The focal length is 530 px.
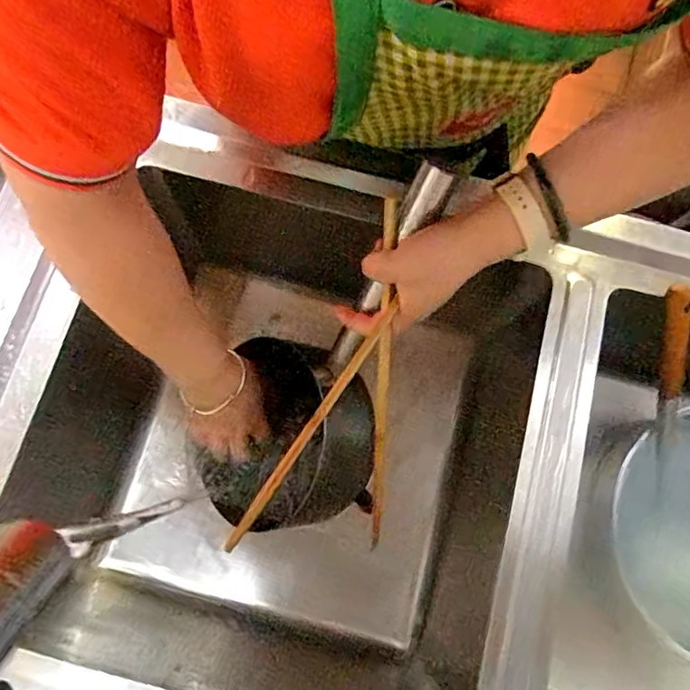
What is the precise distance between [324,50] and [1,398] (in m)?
0.380

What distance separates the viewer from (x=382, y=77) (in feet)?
0.884

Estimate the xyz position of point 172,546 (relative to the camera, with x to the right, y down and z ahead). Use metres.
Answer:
(-0.204, 0.239, 0.622)

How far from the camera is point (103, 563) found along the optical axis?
61.1cm

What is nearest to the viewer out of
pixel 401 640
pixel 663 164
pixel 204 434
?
pixel 663 164

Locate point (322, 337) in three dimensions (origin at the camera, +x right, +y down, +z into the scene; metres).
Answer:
(-0.029, -0.010, 0.697)

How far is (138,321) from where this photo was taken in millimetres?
395

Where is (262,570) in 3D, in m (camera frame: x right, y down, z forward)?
(-0.102, 0.277, 0.645)

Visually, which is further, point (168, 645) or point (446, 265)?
point (168, 645)

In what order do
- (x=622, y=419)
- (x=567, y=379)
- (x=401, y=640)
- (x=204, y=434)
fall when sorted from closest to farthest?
(x=567, y=379), (x=204, y=434), (x=401, y=640), (x=622, y=419)

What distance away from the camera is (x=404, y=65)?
10.13 inches

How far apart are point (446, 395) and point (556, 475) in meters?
0.255

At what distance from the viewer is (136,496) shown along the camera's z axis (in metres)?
0.633

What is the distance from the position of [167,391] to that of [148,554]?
7.69 inches

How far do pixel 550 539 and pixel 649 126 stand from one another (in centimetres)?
30.3

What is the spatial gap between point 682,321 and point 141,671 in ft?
2.108

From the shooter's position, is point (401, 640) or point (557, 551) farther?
point (401, 640)

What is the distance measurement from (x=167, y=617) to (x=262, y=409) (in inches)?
10.92

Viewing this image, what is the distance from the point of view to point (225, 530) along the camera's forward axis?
0.630 metres

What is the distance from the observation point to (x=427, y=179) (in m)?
0.377

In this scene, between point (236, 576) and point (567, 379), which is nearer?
point (567, 379)

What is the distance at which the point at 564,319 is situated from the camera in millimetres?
464

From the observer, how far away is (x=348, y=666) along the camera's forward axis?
59.8 cm
